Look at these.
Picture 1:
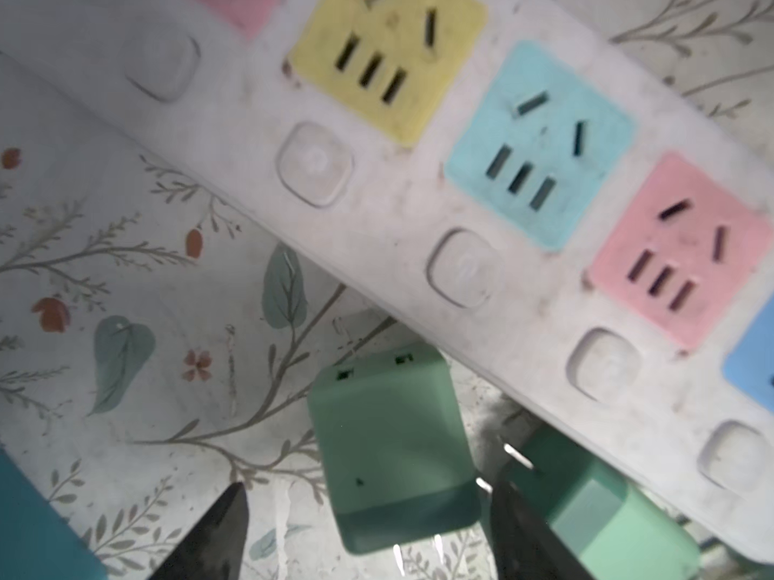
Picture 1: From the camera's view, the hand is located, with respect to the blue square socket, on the left.
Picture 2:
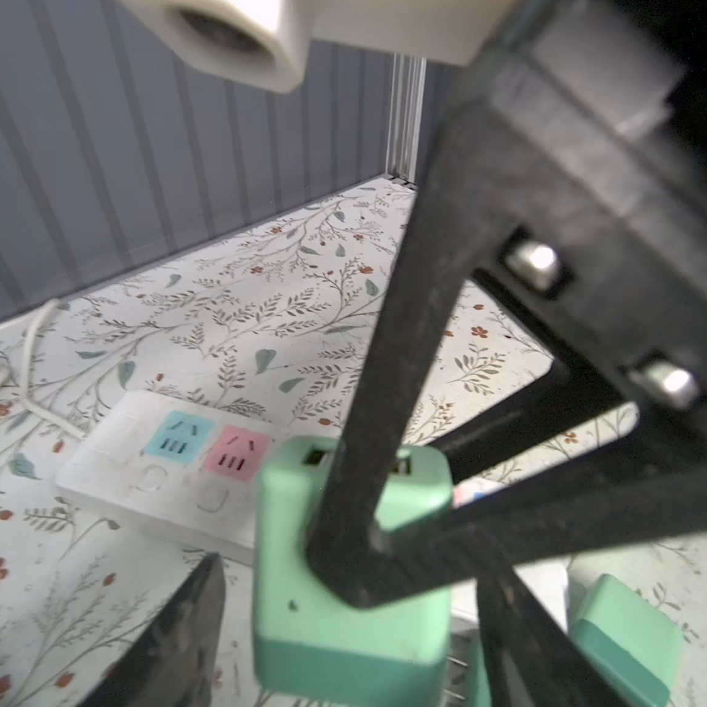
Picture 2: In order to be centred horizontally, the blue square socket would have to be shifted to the right.
